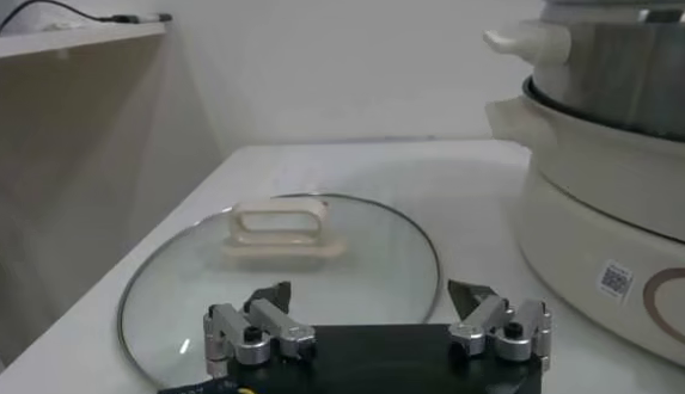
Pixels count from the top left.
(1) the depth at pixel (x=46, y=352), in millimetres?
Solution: I'd say 302 mm.
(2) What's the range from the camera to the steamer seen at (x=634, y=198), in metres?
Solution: Roughly 0.226 m.
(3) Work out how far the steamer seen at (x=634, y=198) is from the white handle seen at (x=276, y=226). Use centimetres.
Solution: roughly 26.7 cm
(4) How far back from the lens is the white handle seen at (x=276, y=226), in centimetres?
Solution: Maybe 36.0 cm.
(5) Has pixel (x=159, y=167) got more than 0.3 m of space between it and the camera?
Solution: Yes.
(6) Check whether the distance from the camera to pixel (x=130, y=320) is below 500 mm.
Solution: Yes.
